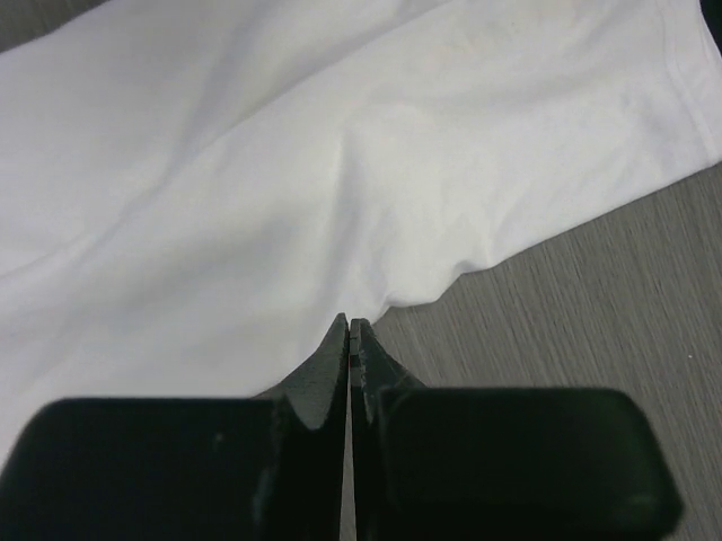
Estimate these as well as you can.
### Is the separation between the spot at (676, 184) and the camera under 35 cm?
Yes

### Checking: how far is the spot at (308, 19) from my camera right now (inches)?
About 8.9 in

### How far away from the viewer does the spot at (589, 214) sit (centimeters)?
About 23.8 cm

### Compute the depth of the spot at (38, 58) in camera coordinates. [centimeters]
About 22.2 cm

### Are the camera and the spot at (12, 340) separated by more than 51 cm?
No

